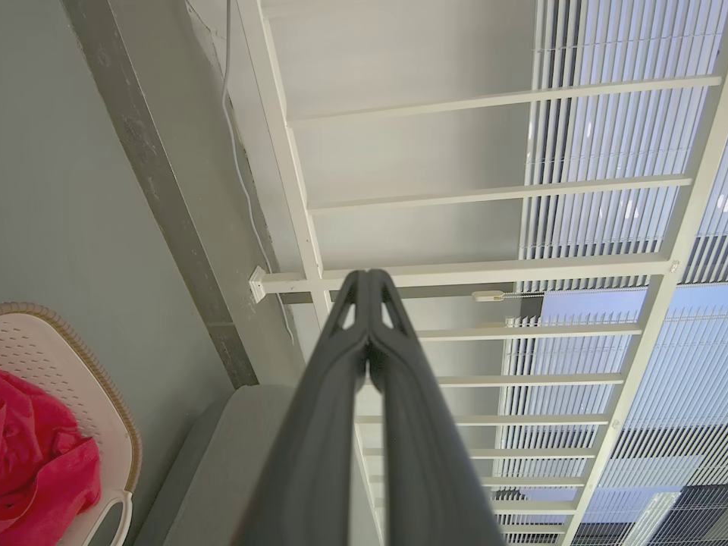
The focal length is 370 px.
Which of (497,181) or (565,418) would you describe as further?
(565,418)

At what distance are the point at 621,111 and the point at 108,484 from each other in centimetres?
112.4

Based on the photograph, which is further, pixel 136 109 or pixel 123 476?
pixel 136 109

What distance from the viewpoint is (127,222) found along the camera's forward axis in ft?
2.064

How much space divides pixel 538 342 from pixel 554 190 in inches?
20.57

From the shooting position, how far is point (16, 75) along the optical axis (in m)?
0.440

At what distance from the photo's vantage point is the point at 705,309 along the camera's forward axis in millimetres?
1078

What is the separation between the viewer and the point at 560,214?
94.8cm

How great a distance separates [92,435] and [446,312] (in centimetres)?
96.2

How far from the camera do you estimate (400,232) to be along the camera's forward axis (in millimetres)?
1123

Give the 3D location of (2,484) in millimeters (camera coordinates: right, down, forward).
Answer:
(-357, 210, 341)

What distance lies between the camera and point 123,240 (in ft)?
2.037

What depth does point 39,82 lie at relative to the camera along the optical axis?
47.4 centimetres

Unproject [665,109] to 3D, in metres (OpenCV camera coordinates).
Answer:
(0.659, -0.357, 0.794)

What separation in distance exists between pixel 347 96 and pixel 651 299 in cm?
88.4

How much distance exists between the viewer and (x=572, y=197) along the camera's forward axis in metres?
0.919

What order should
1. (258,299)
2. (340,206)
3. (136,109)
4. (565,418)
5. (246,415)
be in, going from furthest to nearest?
(565,418)
(258,299)
(340,206)
(246,415)
(136,109)
